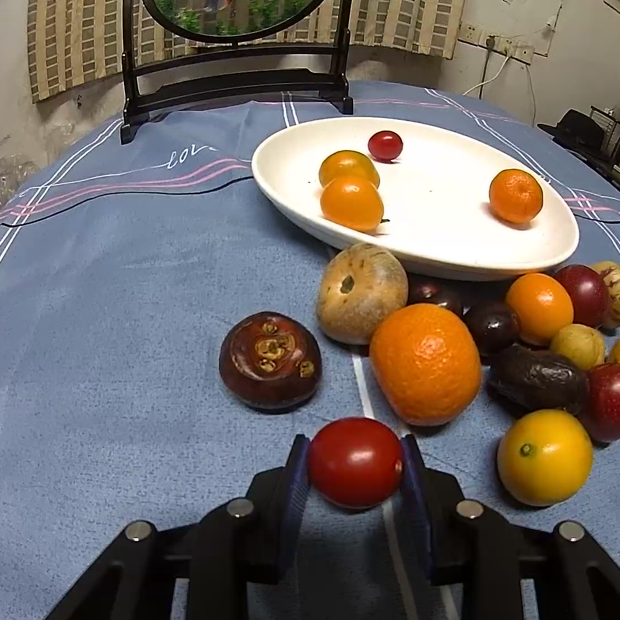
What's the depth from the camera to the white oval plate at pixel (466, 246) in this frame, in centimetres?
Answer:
Looking through the camera, the white oval plate at pixel (466, 246) is about 21.5 cm away.
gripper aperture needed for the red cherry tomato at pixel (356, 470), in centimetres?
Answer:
Edge to edge, the red cherry tomato at pixel (356, 470) spans 3.0 cm.
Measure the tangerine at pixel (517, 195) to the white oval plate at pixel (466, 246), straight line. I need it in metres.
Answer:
From the tangerine at pixel (517, 195) to the white oval plate at pixel (466, 246) it is 0.068 m.
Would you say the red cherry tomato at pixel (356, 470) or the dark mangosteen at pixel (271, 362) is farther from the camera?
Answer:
Of the red cherry tomato at pixel (356, 470) and the dark mangosteen at pixel (271, 362), the more distant from the viewpoint is the dark mangosteen.
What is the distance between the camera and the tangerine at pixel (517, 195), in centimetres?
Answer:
The z-distance from the camera to the tangerine at pixel (517, 195) is 21.9 cm.
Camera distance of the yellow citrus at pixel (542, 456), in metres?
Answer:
In this image, the depth of the yellow citrus at pixel (542, 456) is roughly 0.101 m.
